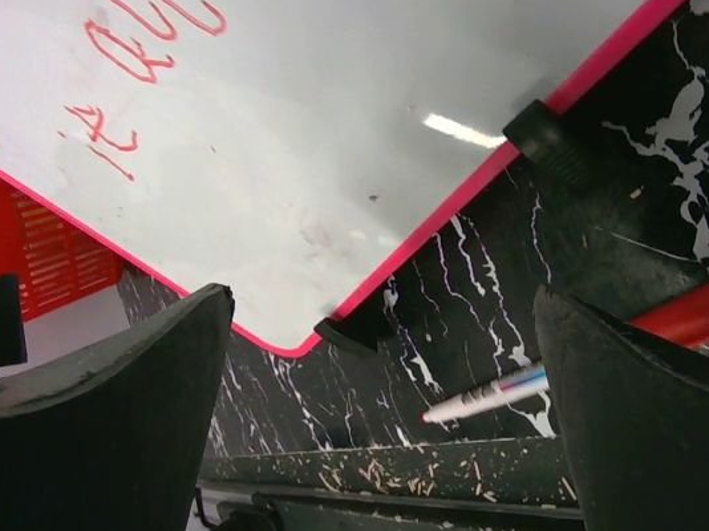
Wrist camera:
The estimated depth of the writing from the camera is 0.19 meters.
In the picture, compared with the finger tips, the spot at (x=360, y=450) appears lower.
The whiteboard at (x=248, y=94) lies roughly 0.09 meters from the fingertips.
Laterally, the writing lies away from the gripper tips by 0.09 meters left.
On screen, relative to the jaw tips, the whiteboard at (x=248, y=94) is higher.
